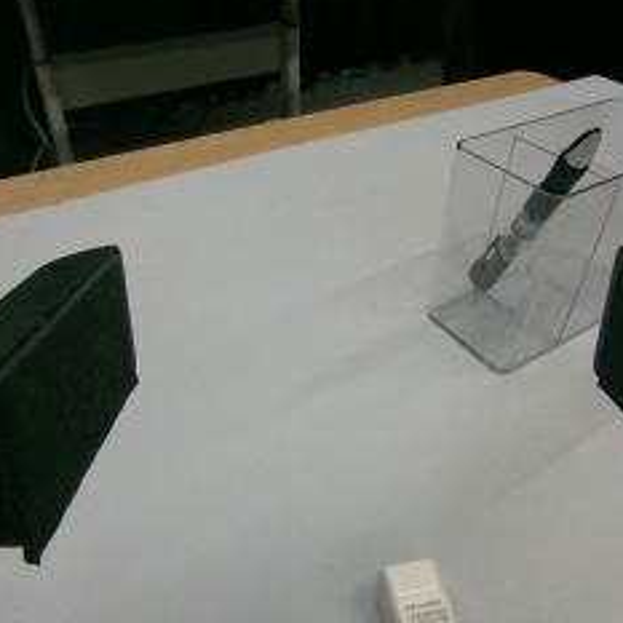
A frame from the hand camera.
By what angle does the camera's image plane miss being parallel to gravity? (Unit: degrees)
40
